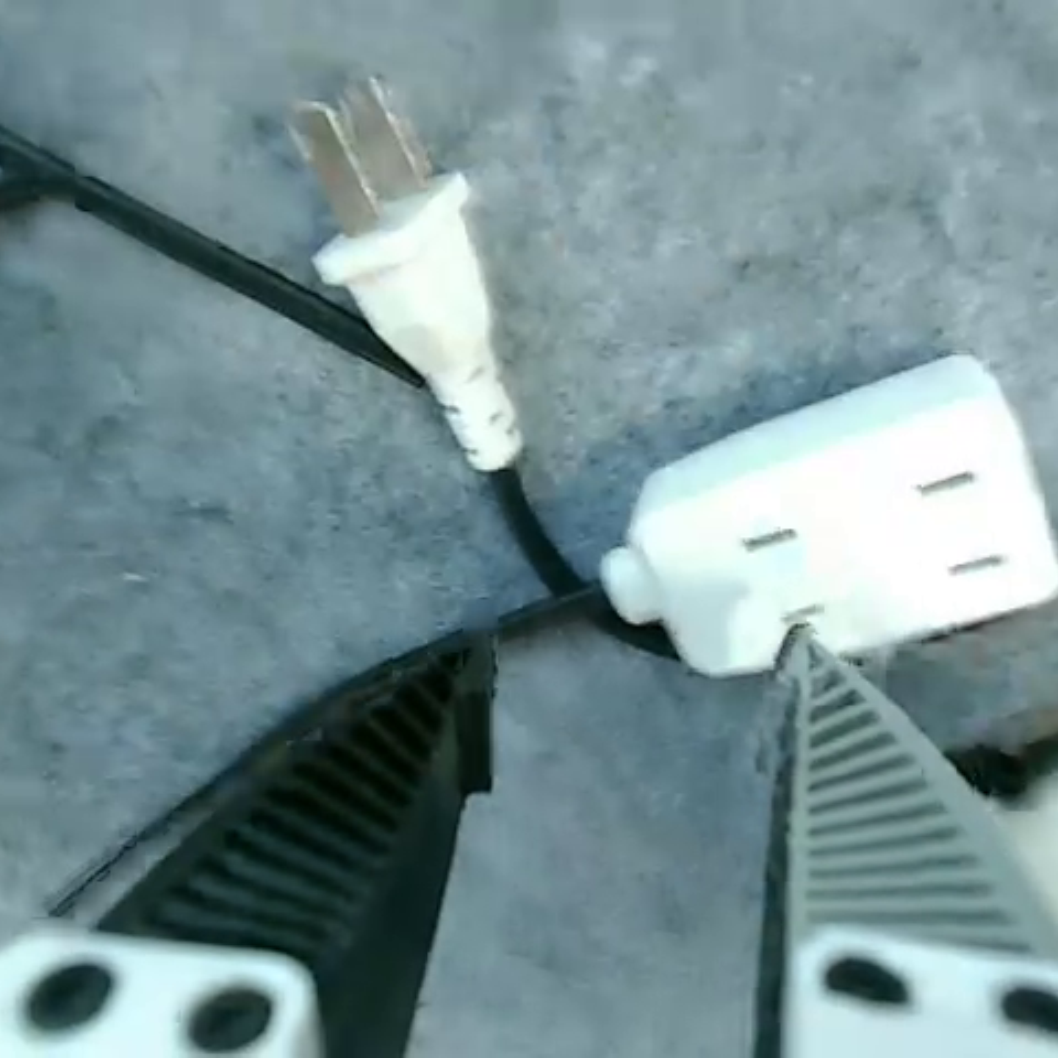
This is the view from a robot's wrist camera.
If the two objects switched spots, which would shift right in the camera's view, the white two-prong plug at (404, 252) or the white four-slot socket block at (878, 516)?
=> The white two-prong plug.
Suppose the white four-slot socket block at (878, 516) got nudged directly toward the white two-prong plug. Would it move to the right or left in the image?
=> Left.
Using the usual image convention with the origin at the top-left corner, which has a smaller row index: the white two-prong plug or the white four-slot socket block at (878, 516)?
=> The white two-prong plug.
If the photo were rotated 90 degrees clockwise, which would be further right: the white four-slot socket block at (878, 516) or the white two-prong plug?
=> The white two-prong plug.
